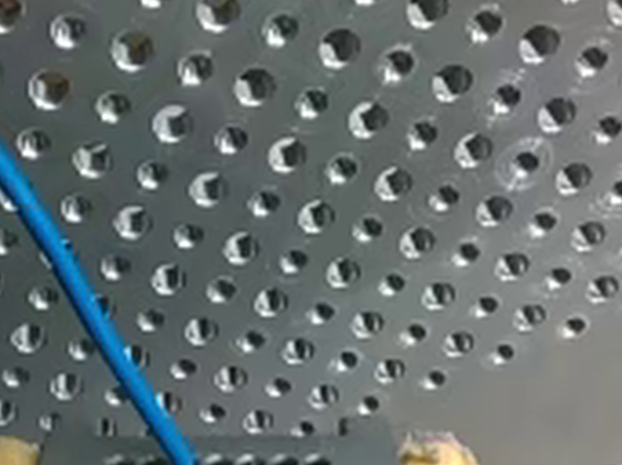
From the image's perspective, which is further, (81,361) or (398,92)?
(81,361)

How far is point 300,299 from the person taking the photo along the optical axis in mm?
284

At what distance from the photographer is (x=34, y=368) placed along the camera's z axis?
28.0 centimetres

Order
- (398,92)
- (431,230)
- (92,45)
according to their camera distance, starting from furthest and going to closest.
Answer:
1. (431,230)
2. (398,92)
3. (92,45)

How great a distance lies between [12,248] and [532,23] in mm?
129

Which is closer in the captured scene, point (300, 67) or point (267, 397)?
point (300, 67)

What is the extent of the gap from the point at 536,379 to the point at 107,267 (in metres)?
0.130

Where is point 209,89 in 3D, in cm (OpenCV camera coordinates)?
(-2.2, -3.1, 24.2)

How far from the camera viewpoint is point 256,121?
0.249 m

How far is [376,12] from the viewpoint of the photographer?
0.786 feet

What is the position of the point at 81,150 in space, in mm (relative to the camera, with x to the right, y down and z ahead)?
(-52, -19, 249)

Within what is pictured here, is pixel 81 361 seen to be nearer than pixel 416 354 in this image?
Yes

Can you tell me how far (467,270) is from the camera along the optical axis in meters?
0.289

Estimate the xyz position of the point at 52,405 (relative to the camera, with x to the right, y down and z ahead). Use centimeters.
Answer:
(-7.0, 4.7, 28.9)

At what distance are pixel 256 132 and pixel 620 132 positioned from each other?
0.088 meters

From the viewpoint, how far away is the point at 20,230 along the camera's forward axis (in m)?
0.254

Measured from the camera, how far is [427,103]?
0.255 meters

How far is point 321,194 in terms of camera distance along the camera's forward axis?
26.5 centimetres

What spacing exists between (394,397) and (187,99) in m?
0.116

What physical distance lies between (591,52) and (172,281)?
11.2 cm

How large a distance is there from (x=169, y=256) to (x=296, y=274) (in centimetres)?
3.3

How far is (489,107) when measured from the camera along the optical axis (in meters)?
0.260

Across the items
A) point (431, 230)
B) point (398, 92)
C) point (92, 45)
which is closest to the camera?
point (92, 45)
